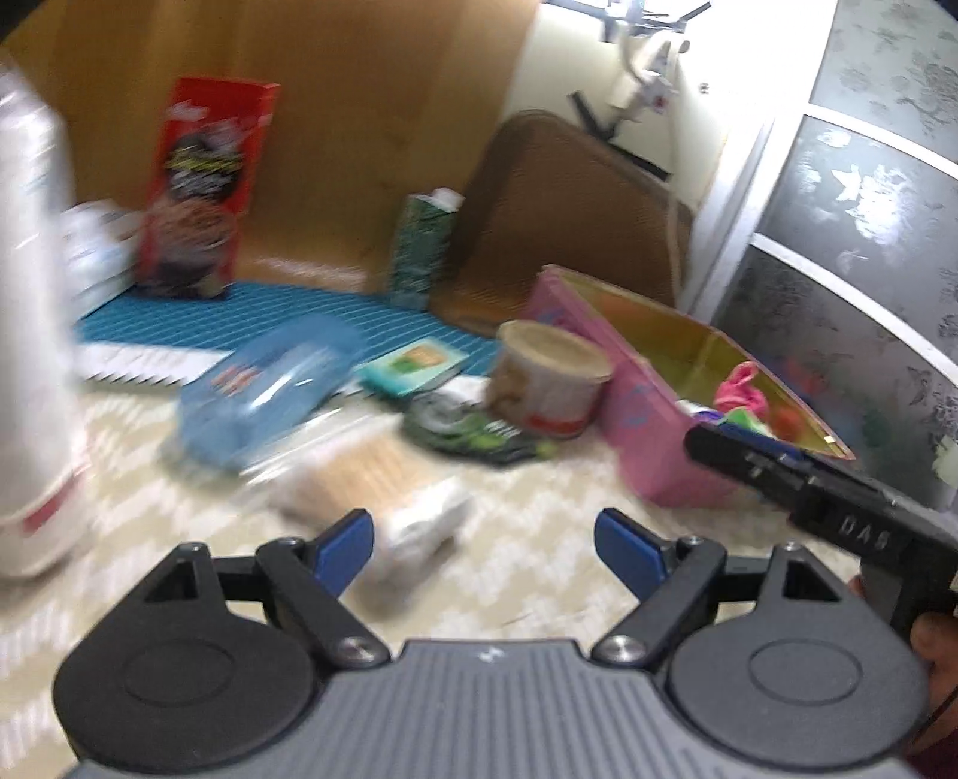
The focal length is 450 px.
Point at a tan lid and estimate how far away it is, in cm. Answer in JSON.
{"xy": [550, 347], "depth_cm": 30.7}
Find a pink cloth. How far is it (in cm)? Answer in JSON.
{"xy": [736, 393], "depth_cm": 44.8}
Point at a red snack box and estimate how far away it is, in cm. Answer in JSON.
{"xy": [217, 120], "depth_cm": 23.6}
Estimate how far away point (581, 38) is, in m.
0.394
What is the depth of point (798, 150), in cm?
50.3
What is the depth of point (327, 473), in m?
0.172
